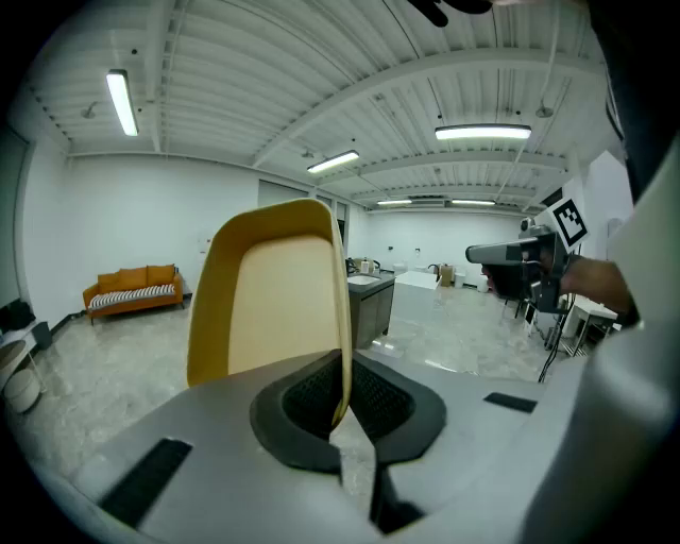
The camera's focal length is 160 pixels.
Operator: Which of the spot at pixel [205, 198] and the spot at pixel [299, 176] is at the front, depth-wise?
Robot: the spot at pixel [205, 198]
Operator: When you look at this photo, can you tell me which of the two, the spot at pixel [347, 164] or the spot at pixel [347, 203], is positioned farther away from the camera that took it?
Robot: the spot at pixel [347, 203]
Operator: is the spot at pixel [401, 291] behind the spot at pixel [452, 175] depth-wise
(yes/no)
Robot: no
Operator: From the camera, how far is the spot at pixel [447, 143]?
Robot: 6.4 feet
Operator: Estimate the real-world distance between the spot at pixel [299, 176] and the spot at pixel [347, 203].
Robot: 6.6 feet
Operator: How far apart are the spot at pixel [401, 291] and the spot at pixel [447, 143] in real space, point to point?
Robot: 8.6 feet
